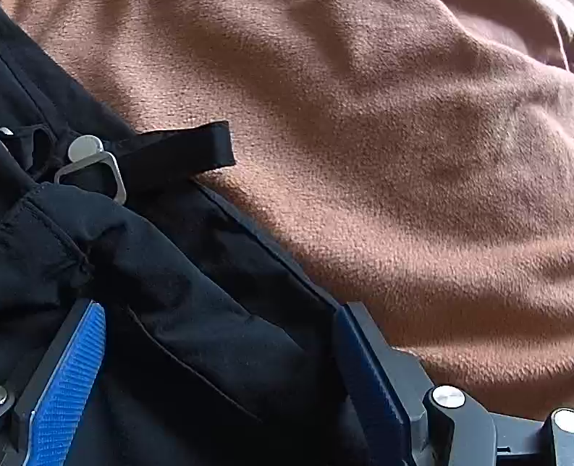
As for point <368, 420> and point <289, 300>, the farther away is point <289, 300>.
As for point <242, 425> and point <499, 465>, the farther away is point <242, 425>.
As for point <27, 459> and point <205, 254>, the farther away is point <205, 254>.
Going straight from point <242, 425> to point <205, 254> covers 2 inches.
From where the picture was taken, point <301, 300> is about 5 inches away.
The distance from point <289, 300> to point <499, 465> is 3 inches.
